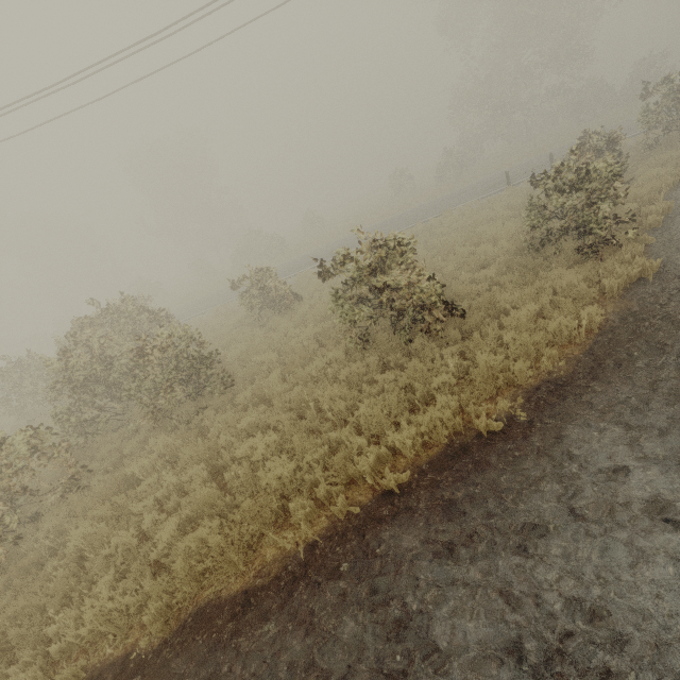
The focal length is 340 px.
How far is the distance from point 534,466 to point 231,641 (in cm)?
437

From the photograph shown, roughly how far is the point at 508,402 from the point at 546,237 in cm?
610

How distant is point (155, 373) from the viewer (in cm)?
856

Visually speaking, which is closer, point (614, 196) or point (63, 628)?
point (63, 628)

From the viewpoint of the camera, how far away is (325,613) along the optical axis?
13.0 feet

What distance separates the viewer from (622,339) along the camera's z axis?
5.95 m

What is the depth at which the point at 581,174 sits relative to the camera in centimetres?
780

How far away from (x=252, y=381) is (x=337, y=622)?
684 cm

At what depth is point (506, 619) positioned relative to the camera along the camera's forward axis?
130 inches

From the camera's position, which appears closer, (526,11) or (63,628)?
(63,628)

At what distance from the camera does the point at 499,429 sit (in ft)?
17.2

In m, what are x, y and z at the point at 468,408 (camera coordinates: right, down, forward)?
(2.13, 1.14, 5.66)

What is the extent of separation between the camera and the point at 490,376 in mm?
5977

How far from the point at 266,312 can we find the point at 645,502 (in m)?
13.2

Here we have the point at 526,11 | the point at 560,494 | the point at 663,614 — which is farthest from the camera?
the point at 526,11

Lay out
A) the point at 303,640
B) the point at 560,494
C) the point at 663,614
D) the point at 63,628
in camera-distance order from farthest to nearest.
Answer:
the point at 63,628 > the point at 560,494 > the point at 303,640 > the point at 663,614

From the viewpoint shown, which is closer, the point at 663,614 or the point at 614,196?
the point at 663,614

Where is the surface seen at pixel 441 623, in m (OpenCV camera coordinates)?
(1.04, 2.90, 3.48)

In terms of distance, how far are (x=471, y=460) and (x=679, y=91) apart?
17517mm

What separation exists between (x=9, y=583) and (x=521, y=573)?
8586 mm

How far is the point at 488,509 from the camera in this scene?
4.28 m
